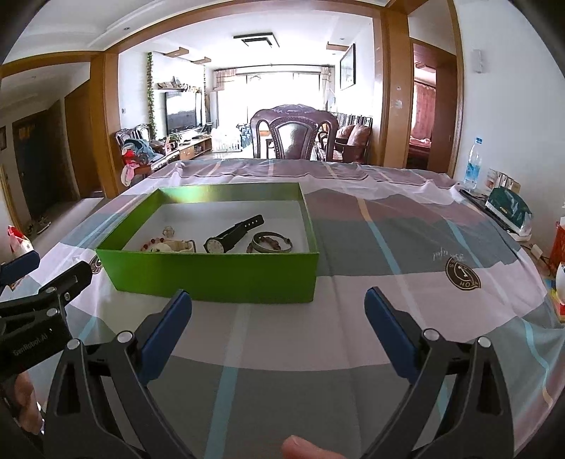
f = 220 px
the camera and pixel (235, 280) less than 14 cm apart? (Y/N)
N
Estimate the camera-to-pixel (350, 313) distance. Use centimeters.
23.1
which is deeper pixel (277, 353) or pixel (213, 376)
pixel (277, 353)
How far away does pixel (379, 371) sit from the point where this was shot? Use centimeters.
16.3
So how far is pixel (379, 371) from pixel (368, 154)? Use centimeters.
275.6
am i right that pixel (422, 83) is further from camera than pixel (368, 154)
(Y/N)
Y
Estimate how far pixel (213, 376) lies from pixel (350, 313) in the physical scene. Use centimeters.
16.5
